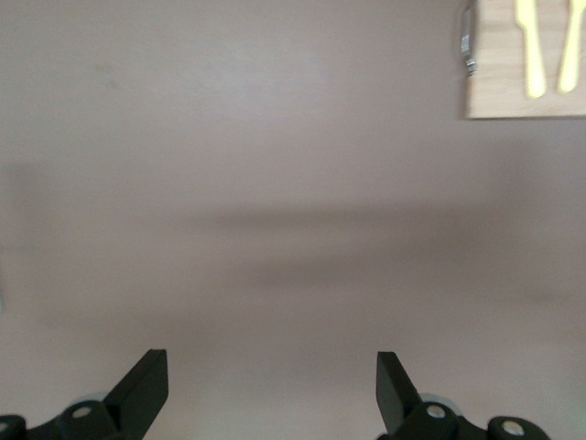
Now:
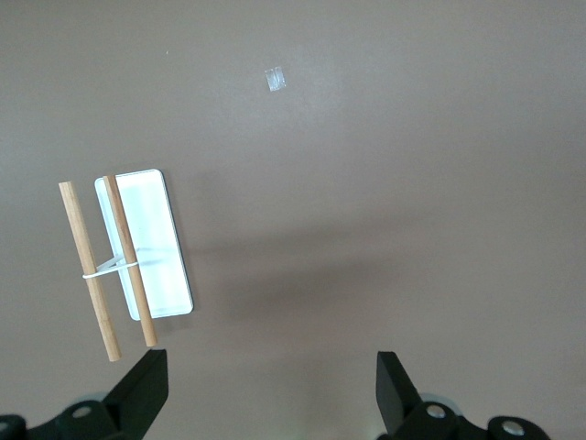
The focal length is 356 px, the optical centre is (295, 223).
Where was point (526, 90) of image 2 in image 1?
[363, 134]
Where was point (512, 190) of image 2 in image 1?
[341, 230]
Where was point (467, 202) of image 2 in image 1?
[296, 235]
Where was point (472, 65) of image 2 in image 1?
[313, 100]
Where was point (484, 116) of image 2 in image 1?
[320, 153]
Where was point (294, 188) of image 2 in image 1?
[116, 194]
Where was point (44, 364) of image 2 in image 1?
out of view
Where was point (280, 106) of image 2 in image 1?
[107, 106]
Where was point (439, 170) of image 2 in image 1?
[270, 199]
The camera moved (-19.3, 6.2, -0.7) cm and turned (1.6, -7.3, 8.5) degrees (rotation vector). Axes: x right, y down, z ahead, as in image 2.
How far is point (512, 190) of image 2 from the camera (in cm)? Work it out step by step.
In image 1: (341, 230)
Lens distortion: small
With the camera's turn undone = (341, 230) rotated by (-1.6, 7.3, -8.5) degrees = (389, 230)
Parallax in x = 389 - 512 = -123 px
Pixels from centre = 389 - 295 = 94 px
Depth = (focal length × move right - pixels from centre × move ahead) / parallax = (356 × (-19.3) - 94 × (-0.7)) / (-123) = (-6870.8 - (-65.8)) / (-123) = -6805 / (-123) = 55.3 cm
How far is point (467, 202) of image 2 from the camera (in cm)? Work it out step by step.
In image 1: (296, 235)
Lens distortion: small
With the camera's turn undone = (296, 235) rotated by (-1.6, 7.3, -8.5) degrees = (344, 241)
Parallax in x = 344 - 467 = -123 px
Pixels from centre = 344 - 295 = 49 px
Depth = (focal length × move right - pixels from centre × move ahead) / parallax = (356 × (-19.3) - 49 × (-0.7)) / (-123) = (-6870.8 - (-34.3)) / (-123) = -6836.5 / (-123) = 55.6 cm
